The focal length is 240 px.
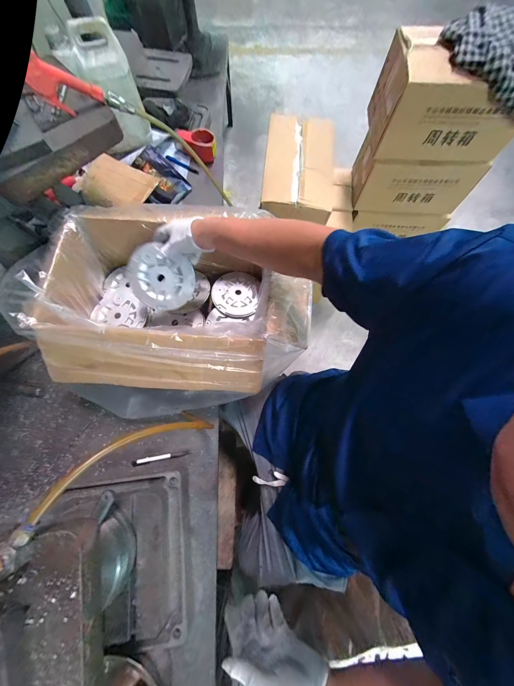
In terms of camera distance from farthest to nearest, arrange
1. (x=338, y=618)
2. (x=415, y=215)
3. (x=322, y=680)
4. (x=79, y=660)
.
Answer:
(x=415, y=215) → (x=338, y=618) → (x=322, y=680) → (x=79, y=660)

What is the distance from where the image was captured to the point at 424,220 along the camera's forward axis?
107.0 cm

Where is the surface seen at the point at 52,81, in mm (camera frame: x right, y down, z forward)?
(-358, -457, 412)

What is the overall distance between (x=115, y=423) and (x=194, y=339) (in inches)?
13.86

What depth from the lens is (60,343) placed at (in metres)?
0.442

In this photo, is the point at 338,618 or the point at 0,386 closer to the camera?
the point at 338,618

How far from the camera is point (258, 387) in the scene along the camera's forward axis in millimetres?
483

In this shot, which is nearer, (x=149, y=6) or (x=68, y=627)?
(x=68, y=627)

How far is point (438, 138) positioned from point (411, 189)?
0.176 metres

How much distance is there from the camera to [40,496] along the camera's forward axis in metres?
0.521

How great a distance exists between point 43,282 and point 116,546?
52.2 cm

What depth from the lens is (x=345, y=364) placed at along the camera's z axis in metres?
1.300

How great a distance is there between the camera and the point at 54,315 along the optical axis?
1.454ft

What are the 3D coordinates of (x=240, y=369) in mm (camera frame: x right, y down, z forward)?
(-34, 53, 467)

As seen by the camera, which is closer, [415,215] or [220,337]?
[220,337]

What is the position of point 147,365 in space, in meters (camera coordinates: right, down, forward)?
(-0.215, 0.044, 0.462)

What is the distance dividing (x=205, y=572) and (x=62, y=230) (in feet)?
2.630

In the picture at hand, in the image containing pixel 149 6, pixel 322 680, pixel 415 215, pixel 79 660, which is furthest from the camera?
pixel 149 6

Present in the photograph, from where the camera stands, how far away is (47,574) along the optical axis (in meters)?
0.258

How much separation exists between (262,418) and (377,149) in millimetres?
970

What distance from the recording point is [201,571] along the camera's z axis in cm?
52.2

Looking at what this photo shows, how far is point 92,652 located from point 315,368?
116.9 cm

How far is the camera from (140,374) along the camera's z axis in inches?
18.62
